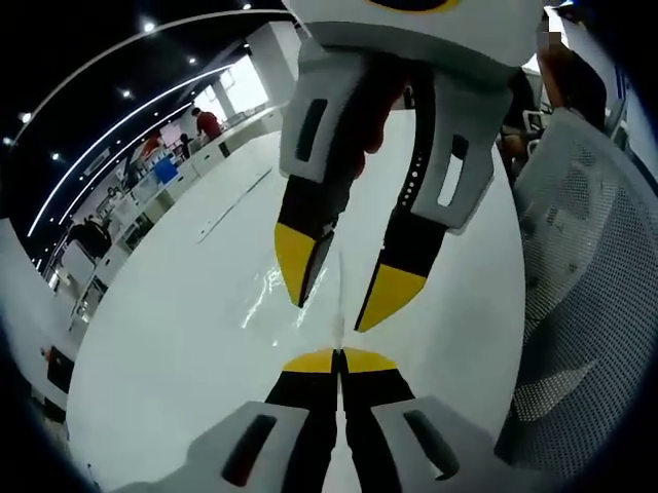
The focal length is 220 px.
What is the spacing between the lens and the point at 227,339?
244mm

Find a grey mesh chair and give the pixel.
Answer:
[591,288]

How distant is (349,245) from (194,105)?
779.6 centimetres

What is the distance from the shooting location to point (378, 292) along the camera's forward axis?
124 mm

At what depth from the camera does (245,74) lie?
3.773m

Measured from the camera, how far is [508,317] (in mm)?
156

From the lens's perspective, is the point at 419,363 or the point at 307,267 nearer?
the point at 307,267

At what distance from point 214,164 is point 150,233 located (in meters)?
1.740

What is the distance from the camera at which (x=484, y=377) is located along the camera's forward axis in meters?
0.131

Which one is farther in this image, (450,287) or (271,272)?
(271,272)

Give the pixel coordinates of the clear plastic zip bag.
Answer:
(279, 293)

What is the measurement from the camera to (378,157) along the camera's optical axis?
1.476ft

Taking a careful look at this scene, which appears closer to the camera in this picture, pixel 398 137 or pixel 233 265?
pixel 233 265

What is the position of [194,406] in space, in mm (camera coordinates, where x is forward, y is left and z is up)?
(180, 180, -204)

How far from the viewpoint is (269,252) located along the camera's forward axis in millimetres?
337

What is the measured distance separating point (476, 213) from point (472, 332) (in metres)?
0.174

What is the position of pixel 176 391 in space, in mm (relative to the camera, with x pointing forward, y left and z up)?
(197, 227, -207)

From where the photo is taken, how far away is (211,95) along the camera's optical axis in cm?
453.8

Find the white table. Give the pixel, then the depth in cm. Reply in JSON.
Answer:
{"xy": [174, 338], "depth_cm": 26.9}

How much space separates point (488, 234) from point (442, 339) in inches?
5.97
